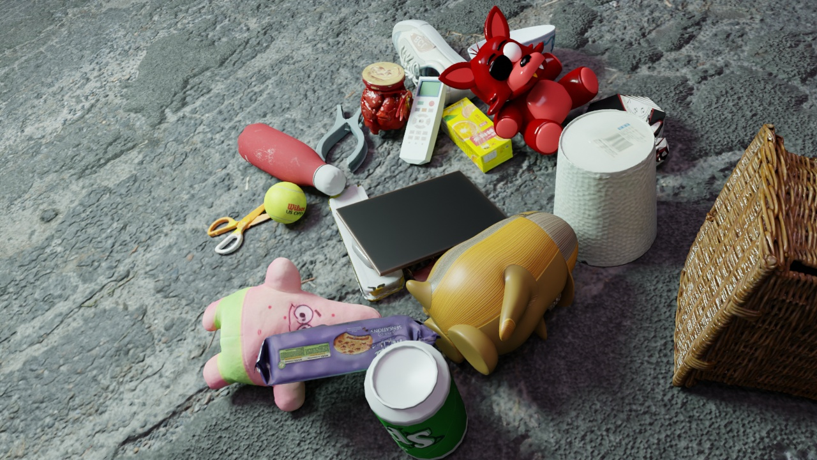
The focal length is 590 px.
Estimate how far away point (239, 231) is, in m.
0.940
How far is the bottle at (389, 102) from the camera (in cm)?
97.3
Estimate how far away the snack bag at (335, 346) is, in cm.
68.2
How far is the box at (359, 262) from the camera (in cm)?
85.9
